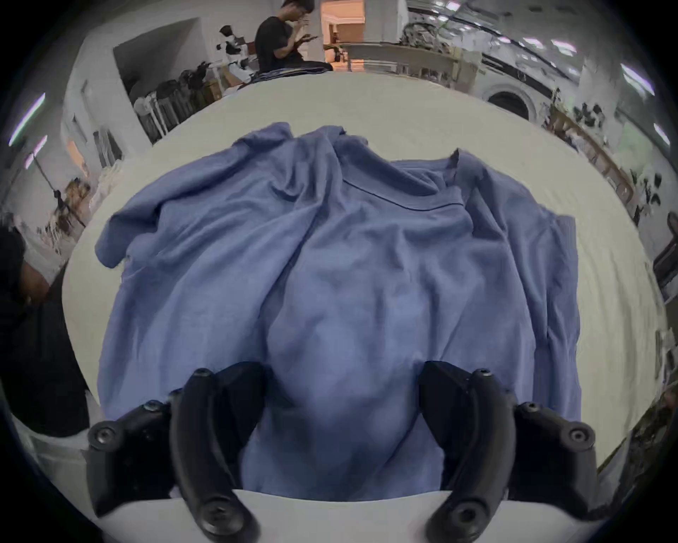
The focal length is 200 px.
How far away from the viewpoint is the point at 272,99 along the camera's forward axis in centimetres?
32.3

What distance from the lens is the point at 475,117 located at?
12.45 inches
